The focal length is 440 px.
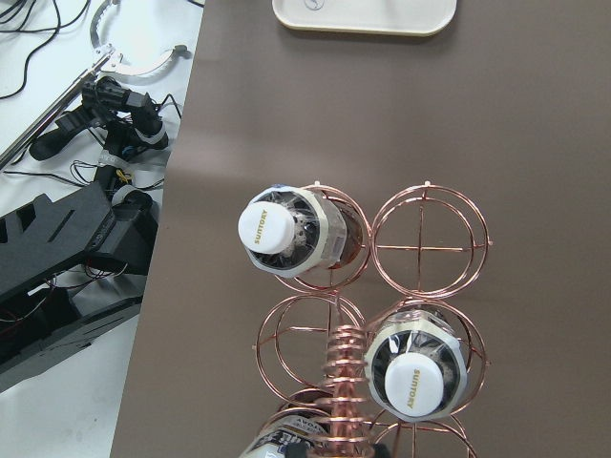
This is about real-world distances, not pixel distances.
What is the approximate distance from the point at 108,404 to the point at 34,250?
264mm

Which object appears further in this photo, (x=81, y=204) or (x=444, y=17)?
(x=81, y=204)

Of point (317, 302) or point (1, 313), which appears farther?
point (1, 313)

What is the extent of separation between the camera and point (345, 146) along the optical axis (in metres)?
0.537

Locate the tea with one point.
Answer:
(269, 226)

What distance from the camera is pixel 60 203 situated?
58.5 centimetres

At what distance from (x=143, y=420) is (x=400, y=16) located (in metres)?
0.586

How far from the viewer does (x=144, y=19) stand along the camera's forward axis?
699mm

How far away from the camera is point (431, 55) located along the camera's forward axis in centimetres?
52.9

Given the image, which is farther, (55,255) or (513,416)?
(55,255)

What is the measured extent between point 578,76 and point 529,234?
18.8 cm

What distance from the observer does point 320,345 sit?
0.523 metres

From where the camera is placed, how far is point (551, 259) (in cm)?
49.2

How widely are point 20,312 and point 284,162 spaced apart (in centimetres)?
41.0

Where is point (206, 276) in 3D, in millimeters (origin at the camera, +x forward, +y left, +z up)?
(550, 123, -55)

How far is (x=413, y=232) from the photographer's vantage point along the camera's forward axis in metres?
0.517

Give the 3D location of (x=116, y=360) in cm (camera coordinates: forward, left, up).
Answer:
(66.1, 28.2, -19.2)

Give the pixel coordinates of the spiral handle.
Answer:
(346,383)

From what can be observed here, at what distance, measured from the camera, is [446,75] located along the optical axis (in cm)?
52.5
